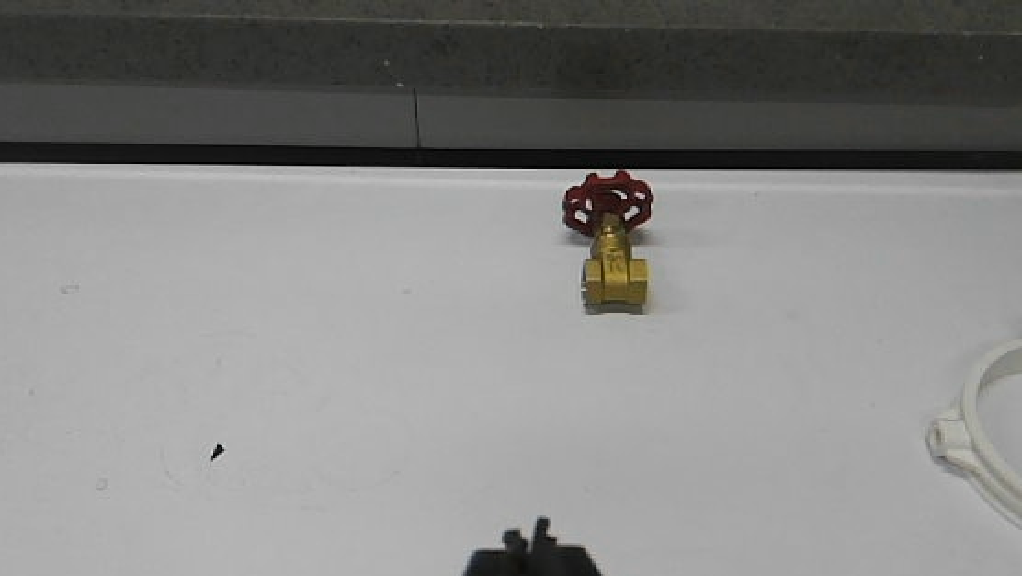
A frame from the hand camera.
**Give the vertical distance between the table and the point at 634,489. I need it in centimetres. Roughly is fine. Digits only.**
0

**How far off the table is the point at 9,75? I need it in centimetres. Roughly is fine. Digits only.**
6

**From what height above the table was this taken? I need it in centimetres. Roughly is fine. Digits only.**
34

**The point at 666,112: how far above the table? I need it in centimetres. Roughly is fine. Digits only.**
4

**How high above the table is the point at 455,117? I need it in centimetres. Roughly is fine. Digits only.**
3

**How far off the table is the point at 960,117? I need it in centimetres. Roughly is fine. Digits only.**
4

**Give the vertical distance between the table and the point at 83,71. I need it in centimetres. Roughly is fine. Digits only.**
6

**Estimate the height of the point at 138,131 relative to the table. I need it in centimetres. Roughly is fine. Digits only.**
2

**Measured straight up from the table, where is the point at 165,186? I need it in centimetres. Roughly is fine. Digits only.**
0

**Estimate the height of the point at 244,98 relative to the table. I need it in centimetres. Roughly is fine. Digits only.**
4

